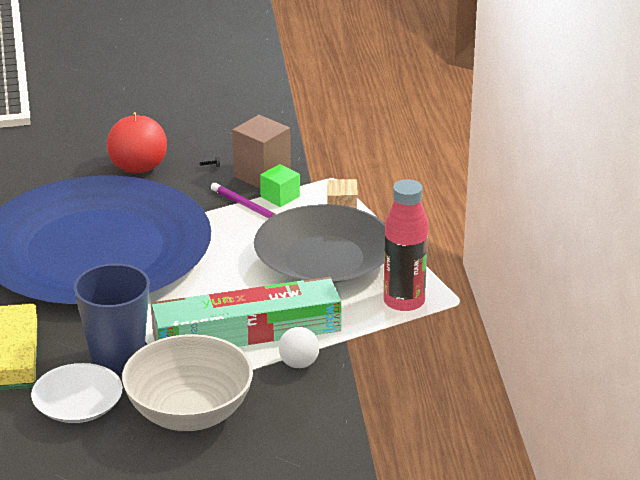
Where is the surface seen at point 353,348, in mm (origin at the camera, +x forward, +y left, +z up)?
(2789, -55, -179)

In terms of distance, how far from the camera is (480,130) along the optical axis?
2761 millimetres

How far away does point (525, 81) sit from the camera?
95.04 inches

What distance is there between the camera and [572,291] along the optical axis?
2223 millimetres

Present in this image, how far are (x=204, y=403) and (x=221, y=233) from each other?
1.030 ft

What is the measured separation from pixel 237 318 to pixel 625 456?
560mm

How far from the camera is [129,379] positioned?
1655mm

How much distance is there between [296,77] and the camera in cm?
358.2

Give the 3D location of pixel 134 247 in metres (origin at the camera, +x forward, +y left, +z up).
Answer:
(1.908, 0.210, -0.008)

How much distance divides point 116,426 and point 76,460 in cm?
6.0

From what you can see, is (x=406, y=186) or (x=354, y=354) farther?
(x=354, y=354)

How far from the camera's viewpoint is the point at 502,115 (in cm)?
258.4

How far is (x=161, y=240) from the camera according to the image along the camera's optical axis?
75.60 inches

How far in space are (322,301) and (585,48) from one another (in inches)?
21.43

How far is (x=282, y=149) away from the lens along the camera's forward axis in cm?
201.7

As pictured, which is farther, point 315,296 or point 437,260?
point 437,260

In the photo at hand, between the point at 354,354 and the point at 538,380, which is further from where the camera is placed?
the point at 354,354
